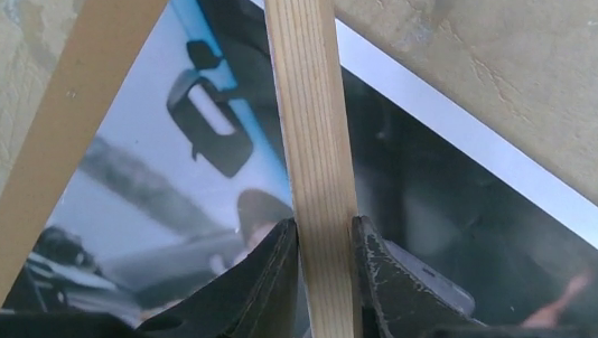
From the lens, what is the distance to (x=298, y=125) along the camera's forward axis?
13.3 centimetres

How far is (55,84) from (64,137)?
29 millimetres

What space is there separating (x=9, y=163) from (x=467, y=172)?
0.255 metres

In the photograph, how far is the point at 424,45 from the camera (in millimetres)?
221

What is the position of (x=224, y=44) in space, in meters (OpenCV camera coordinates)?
(-0.036, -0.062, 0.240)

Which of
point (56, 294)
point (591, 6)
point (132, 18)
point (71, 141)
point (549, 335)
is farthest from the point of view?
point (56, 294)

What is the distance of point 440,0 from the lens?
21.4 centimetres

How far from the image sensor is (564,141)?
21.6 cm

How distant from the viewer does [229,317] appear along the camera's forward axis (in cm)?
7.7

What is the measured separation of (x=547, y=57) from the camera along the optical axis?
0.209 meters

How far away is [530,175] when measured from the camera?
0.221m

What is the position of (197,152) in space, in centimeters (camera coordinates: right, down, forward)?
(-5.2, -0.9, 25.9)

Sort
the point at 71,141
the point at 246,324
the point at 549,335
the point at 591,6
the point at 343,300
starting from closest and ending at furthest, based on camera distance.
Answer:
1. the point at 549,335
2. the point at 246,324
3. the point at 343,300
4. the point at 591,6
5. the point at 71,141

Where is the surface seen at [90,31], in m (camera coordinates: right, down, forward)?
(-0.107, -0.071, 0.259)

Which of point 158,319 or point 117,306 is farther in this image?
point 117,306

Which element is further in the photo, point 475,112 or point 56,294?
point 56,294

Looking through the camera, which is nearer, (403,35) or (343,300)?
(343,300)

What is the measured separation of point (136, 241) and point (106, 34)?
113 mm

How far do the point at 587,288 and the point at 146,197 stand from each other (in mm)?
235

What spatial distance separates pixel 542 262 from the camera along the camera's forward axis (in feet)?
0.753

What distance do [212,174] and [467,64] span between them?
0.463 feet

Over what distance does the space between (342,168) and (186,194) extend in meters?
0.149

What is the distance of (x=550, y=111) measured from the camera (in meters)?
0.214
